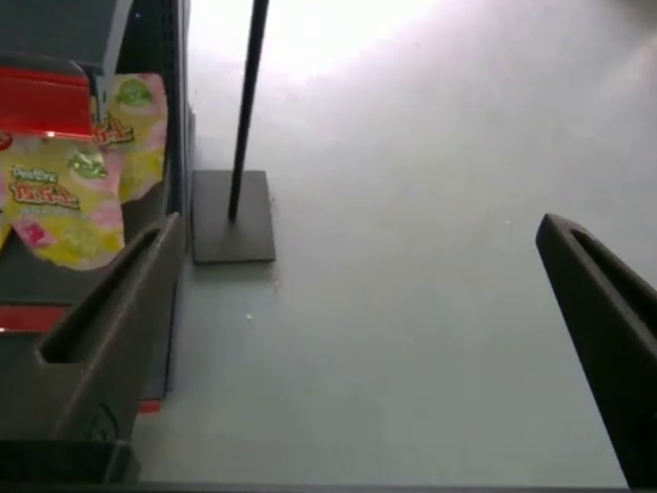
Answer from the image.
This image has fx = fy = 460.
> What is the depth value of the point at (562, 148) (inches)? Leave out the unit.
71.1
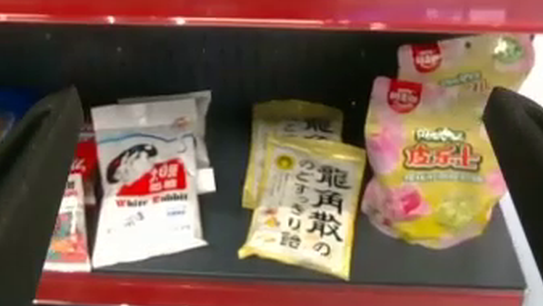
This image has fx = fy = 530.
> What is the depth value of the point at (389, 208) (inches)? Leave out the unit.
25.3
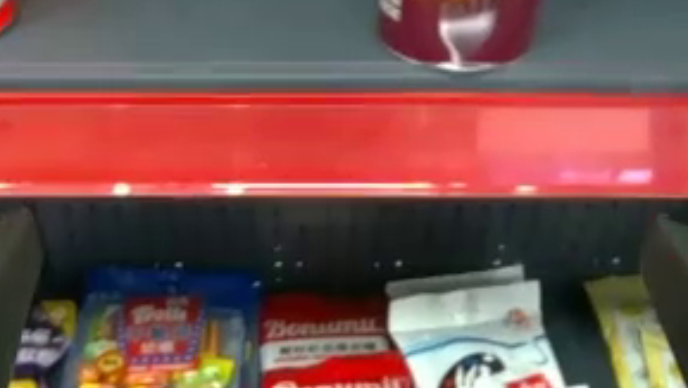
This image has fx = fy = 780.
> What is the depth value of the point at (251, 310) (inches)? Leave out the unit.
28.4
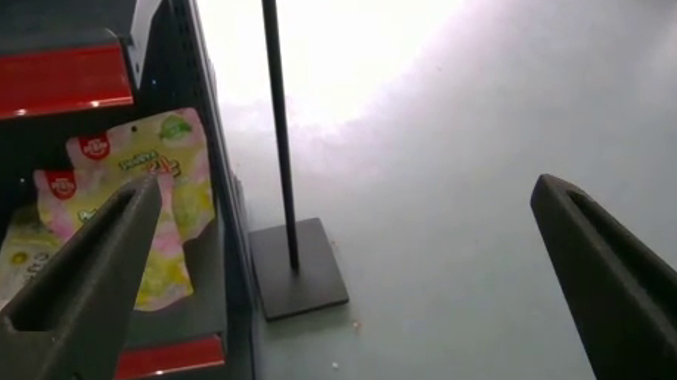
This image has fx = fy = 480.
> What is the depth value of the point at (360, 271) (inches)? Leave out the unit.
51.9
